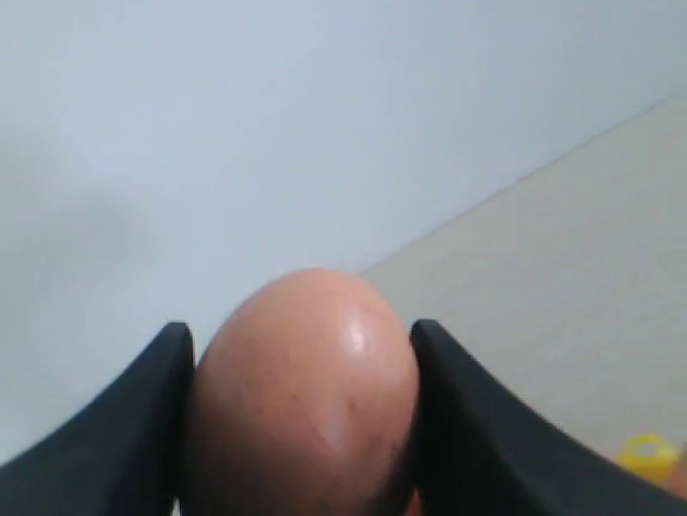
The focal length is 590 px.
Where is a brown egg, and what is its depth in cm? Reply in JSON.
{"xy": [299, 422], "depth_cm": 8.5}
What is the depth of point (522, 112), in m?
0.487
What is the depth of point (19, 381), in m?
0.533
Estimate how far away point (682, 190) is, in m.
0.414
